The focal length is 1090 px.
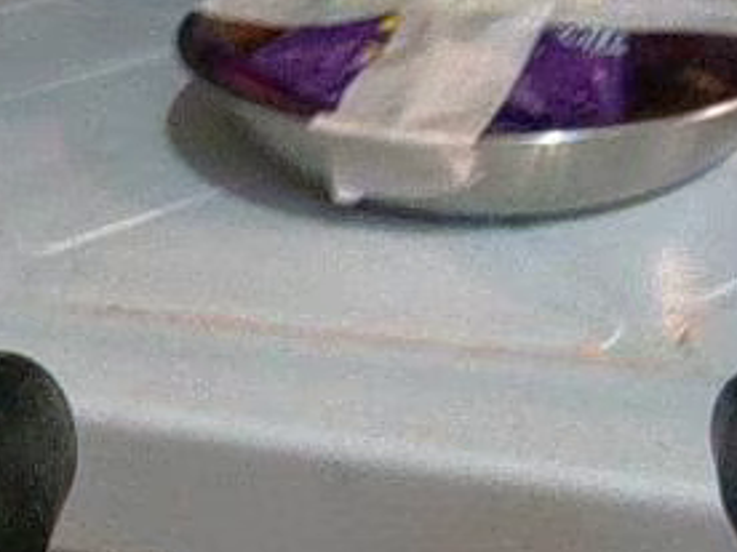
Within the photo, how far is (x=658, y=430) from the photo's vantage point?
18.8 cm

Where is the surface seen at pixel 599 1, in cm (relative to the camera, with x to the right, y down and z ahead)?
(5.9, -7.0, 28.9)

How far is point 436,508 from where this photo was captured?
0.642 ft

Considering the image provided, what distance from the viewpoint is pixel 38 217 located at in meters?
0.29

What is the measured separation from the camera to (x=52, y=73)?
1.301 feet

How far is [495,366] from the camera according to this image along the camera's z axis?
0.688 ft

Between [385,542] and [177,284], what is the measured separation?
8.2 cm

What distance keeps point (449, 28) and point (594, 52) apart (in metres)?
0.04

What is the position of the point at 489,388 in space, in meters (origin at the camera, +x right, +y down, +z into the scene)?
(0.022, 0.021, 0.204)

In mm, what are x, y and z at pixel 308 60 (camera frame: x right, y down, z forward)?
(-15, -53, 277)

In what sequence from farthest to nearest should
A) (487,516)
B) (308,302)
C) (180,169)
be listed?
(180,169), (308,302), (487,516)

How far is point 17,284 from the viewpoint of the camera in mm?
257

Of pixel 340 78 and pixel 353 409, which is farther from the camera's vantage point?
pixel 340 78

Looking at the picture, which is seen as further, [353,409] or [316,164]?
[316,164]

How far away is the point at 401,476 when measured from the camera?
0.20 meters

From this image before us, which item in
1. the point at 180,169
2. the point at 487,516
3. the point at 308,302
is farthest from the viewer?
the point at 180,169

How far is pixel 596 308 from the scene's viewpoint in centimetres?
22.5

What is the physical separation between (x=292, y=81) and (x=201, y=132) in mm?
64

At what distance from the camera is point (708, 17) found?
279mm

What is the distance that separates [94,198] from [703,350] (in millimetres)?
167

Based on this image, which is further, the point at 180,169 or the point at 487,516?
the point at 180,169
